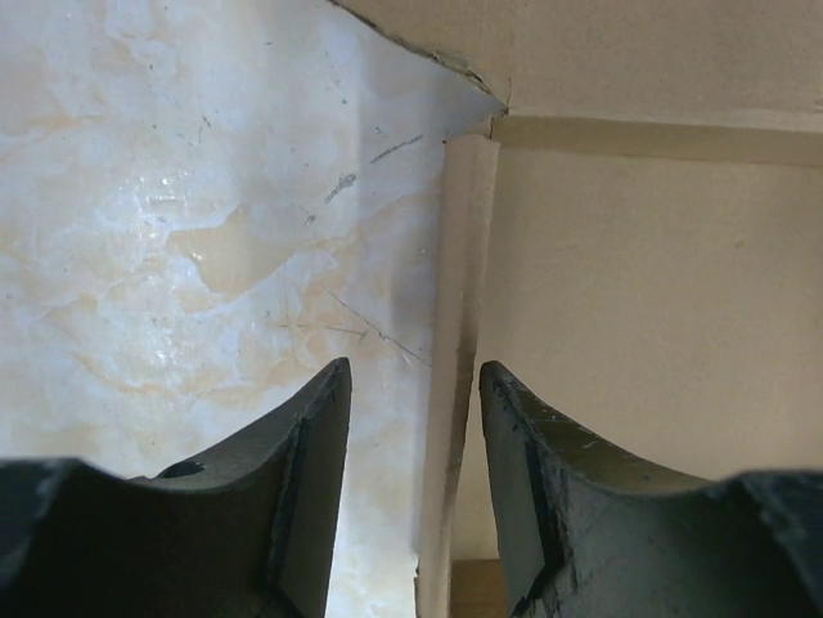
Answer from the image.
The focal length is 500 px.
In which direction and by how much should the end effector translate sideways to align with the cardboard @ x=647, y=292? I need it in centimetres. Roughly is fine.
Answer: Right: 9 centimetres.
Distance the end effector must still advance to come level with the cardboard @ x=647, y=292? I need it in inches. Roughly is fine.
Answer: 2 inches.
